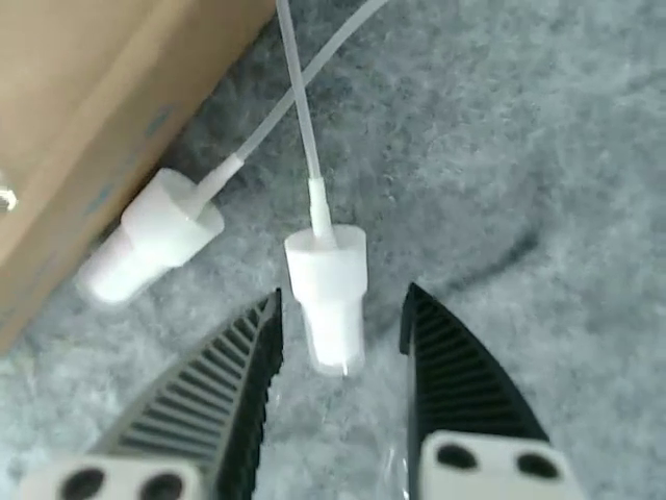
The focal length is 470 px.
Judging by eye, the brown cardboard box seen at (73, 94) is 145 mm from the camera.
The surface at (63, 33) has a depth from the camera of 141 mm.
The nearer to the camera, of the surface at (151, 160) and the surface at (469, 354), is the surface at (469, 354).
Seen from the camera, the surface at (587, 25) lies at a depth of 130 mm.
In camera coordinates, the surface at (262, 380) has a depth of 107 mm.
The direct distance between the brown cardboard box seen at (73, 94) and the surface at (262, 380) works out to 108 mm.
The direct distance between the surface at (151, 160) and the surface at (469, 354) works out to 99 mm.
Along the camera's viewing axis, the surface at (531, 296) is 151 mm out.
